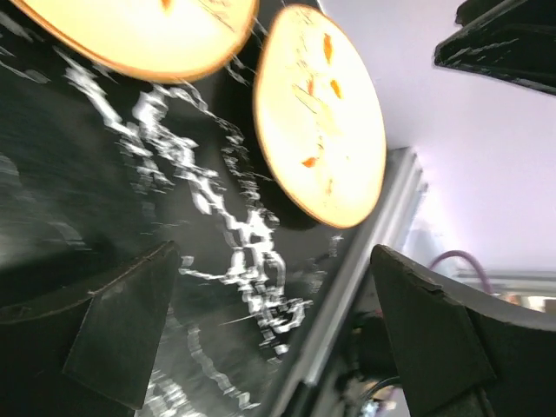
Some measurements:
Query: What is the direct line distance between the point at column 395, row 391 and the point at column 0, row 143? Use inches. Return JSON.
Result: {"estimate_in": 17.2}
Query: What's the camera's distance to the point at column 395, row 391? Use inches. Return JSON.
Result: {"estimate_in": 15.7}
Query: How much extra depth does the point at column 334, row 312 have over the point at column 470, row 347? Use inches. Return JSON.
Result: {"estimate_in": 10.0}
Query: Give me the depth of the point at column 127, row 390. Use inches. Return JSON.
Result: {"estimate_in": 4.1}
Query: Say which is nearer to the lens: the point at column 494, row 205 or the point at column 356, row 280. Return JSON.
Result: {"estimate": "point at column 356, row 280"}
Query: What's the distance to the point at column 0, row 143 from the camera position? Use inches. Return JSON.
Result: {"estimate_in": 6.1}
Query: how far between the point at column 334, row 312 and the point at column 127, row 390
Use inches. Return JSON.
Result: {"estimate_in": 10.0}
